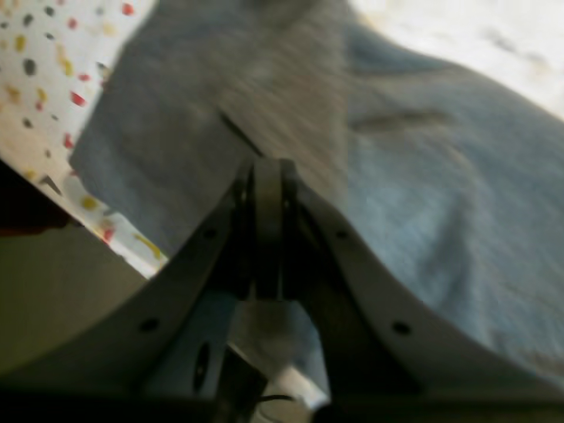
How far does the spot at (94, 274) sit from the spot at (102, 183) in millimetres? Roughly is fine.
roughly 1031 mm
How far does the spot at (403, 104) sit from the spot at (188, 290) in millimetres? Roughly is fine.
roughly 179 mm
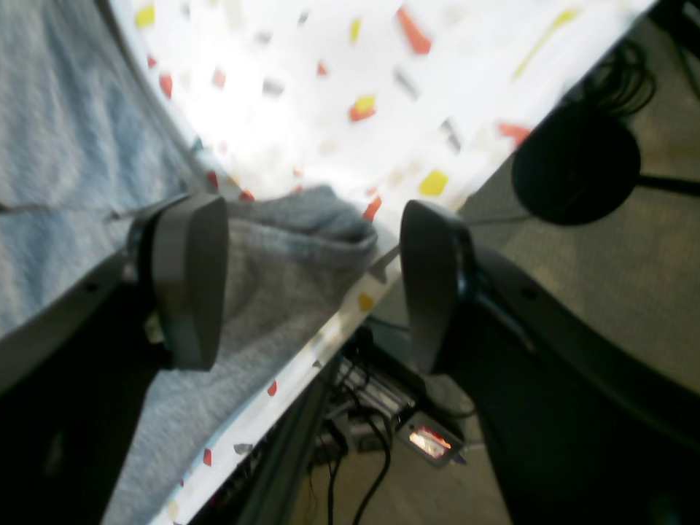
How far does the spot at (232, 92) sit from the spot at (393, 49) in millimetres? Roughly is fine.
roughly 71 mm
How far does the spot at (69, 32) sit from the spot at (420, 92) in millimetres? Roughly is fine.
roughly 165 mm
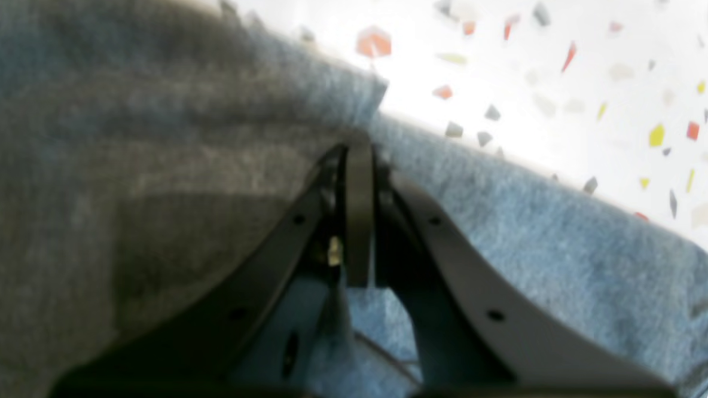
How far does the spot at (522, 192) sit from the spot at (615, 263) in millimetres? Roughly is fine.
roughly 54 mm
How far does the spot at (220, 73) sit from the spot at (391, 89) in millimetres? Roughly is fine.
roughly 59 mm
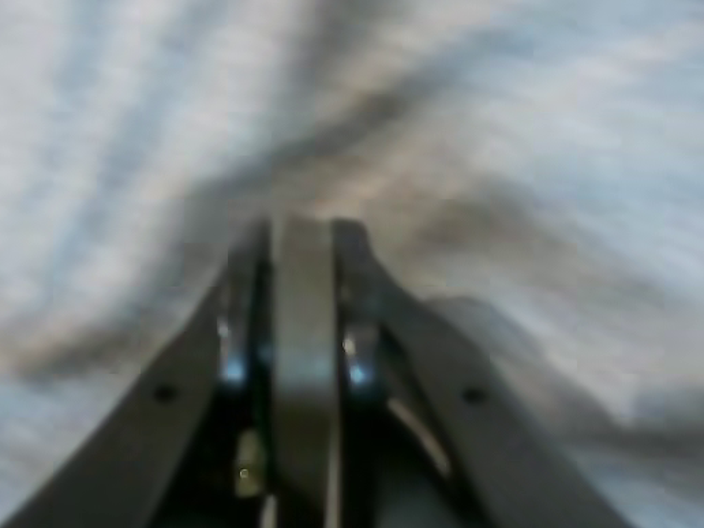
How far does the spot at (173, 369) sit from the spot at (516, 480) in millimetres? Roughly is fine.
roughly 41 mm
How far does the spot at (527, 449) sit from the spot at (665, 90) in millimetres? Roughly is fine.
roughly 109 mm
